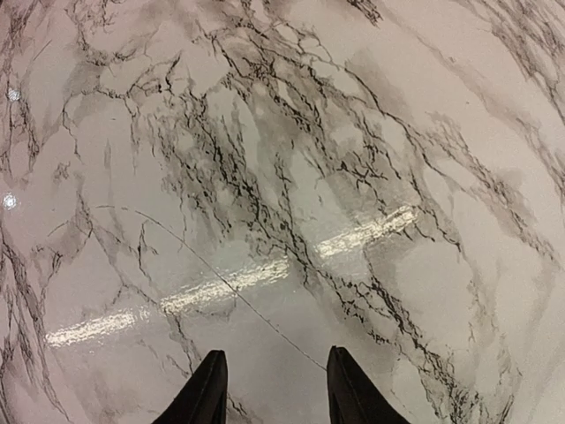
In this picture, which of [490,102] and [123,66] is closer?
[490,102]

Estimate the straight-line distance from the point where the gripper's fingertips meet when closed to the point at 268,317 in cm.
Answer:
5.3

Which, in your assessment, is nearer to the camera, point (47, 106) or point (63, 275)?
point (63, 275)

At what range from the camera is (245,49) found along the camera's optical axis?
17.6 centimetres

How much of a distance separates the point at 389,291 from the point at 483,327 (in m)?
0.06

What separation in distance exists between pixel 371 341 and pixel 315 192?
82mm

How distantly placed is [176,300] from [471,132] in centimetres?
19.6

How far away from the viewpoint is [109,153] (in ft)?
0.56

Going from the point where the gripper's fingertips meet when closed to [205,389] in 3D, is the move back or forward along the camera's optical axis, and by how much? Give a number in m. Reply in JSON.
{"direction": "back", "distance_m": 0.024}

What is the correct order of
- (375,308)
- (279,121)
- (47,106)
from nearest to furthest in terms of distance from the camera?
1. (375,308)
2. (279,121)
3. (47,106)

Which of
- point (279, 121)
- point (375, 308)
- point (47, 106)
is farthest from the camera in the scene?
point (47, 106)

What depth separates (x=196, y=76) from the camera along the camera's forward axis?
17.5cm

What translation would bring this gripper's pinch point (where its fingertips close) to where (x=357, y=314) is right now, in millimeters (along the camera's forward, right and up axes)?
(49, 40, -1)

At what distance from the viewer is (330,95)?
0.538ft

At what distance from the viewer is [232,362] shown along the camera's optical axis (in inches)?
5.65

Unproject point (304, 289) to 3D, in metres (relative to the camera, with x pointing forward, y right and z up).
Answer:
(0.147, 0.014, -0.039)

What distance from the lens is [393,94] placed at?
0.529 ft

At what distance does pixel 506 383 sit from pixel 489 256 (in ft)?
0.27

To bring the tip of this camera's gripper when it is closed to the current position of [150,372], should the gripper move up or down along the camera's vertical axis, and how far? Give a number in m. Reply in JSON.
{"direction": "down", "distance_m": 0.040}

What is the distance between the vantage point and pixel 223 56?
0.18m

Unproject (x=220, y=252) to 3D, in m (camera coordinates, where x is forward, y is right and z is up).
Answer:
(0.154, -0.028, -0.022)

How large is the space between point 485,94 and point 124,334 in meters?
0.27

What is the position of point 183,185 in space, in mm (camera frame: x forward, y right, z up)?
(163, -51, 14)

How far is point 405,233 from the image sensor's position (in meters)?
0.15

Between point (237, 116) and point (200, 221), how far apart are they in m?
0.06

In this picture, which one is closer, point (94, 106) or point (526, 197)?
point (526, 197)

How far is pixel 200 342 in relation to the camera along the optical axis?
5.78 inches
